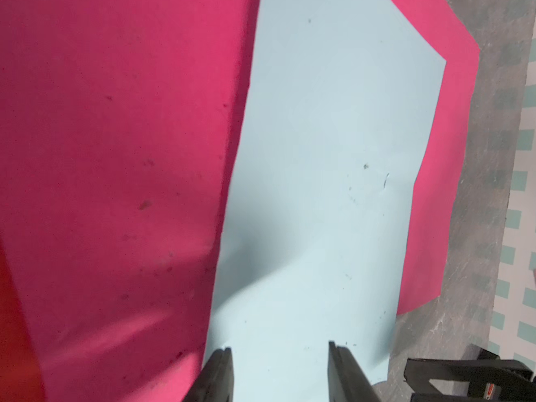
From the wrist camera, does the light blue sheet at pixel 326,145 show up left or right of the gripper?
Right, as far as I can tell.
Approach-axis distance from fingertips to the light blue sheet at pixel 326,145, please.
63 millimeters or so.
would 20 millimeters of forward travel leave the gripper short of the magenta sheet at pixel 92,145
no
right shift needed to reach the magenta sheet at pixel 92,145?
no
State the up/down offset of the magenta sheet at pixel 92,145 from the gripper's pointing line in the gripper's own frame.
Moving 70 millimeters up aligns it.
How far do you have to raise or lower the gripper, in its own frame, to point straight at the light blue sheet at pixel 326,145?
About 57 millimeters up.
